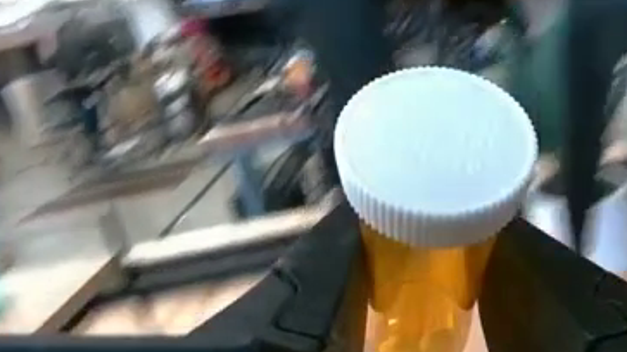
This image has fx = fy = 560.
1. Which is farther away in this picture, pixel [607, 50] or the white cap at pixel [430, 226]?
pixel [607, 50]
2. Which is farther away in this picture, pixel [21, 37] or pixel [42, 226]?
pixel [21, 37]
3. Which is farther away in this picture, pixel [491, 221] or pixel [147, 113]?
pixel [147, 113]
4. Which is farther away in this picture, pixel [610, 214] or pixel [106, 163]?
pixel [106, 163]
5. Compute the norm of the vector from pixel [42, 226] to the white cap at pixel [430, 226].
15.1 ft
